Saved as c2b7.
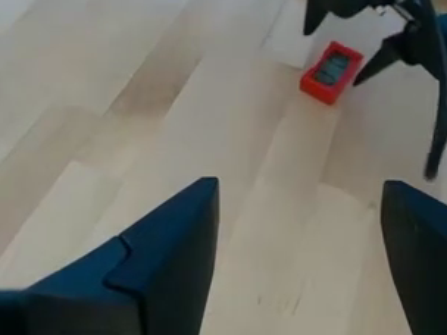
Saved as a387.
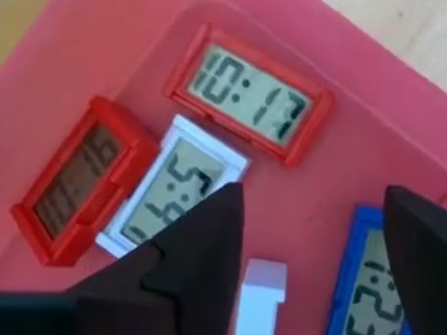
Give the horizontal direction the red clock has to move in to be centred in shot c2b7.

Left.

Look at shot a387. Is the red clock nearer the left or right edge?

Left.

